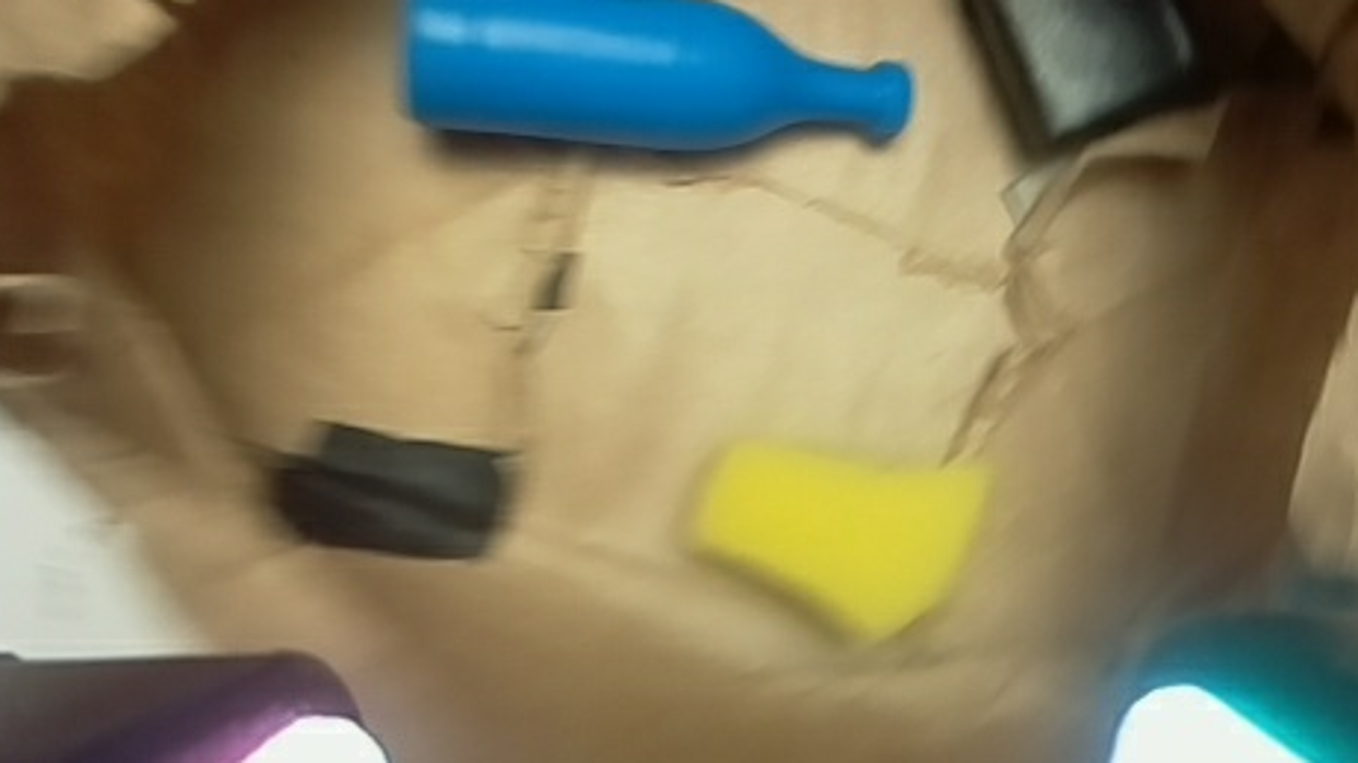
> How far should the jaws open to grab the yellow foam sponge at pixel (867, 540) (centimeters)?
3.2 centimetres
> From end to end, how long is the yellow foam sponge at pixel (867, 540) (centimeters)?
5.8 centimetres
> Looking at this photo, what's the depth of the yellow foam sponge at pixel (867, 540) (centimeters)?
19.8 centimetres
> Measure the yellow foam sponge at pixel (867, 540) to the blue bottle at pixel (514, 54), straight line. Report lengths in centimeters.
12.0 centimetres
